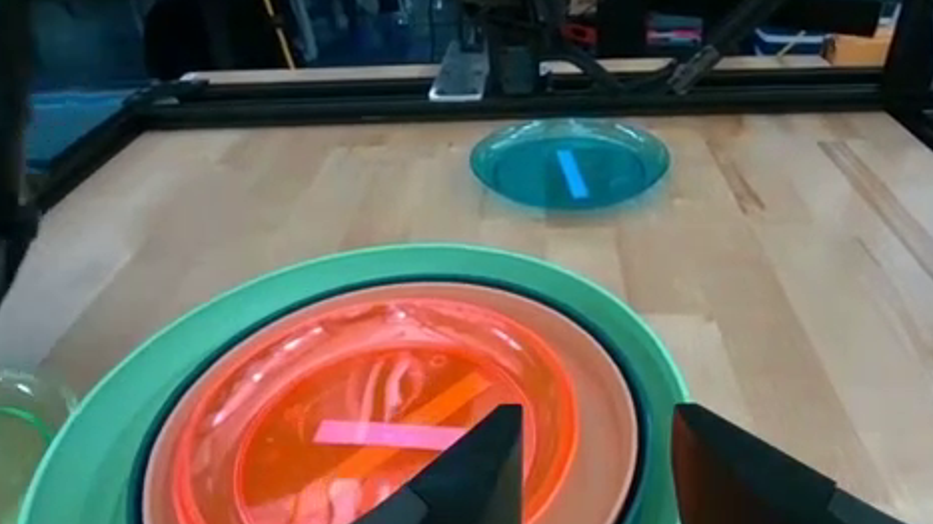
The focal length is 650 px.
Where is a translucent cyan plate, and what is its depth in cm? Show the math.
Pixel: (554, 163)
Opposite edges: (472, 165), (668, 165)
Apparent span = 668 - 472 = 196 px
True span ~ 15.2 cm
Depth = focal length * true span / apparent span = 650 * 15.2 / 196 = 50.4 cm
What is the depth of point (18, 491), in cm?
27.8
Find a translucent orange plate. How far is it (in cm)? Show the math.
Pixel: (336, 401)
Opposite edges: (183, 397), (633, 475)
Apparent span = sqrt((633 - 183)**2 + (475 - 397)**2) = 457 px
True span ~ 18.2 cm
Depth = focal length * true span / apparent span = 650 * 18.2 / 457 = 25.9 cm
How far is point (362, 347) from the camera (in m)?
0.30
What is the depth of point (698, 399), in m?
0.31
